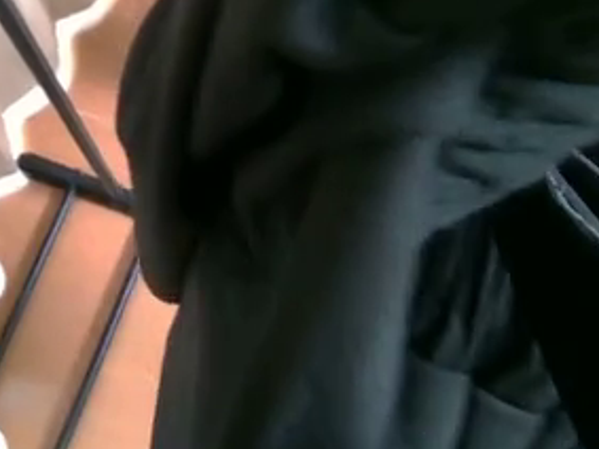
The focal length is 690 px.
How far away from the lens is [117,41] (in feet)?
4.381

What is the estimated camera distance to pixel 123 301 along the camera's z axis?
120.1cm

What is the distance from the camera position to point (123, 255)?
1220 millimetres

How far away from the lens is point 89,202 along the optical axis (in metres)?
1.247

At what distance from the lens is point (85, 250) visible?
1220mm

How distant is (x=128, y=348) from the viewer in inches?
46.47

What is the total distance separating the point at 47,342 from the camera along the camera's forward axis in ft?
3.857

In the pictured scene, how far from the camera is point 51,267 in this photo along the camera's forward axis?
3.971ft

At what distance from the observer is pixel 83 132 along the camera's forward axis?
934mm

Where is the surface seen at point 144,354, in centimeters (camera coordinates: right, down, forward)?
(-26.2, 21.9, 117.1)

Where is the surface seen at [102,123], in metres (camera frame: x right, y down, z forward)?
(-0.374, -0.191, 1.281)
